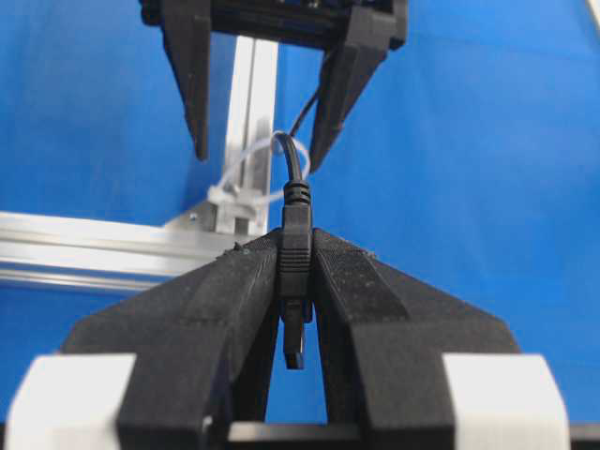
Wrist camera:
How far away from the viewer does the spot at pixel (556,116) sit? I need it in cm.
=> Looks like 47.5 centimetres.
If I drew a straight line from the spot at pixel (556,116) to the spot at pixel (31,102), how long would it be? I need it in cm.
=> The distance is about 39.3 centimetres.
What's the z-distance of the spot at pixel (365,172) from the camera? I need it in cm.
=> Depth: 40.8 centimetres.
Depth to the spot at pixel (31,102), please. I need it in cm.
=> It's roughly 39.6 centimetres from the lens.
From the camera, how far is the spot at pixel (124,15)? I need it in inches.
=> Approximately 18.2 inches.
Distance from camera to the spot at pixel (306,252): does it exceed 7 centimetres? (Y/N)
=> Y
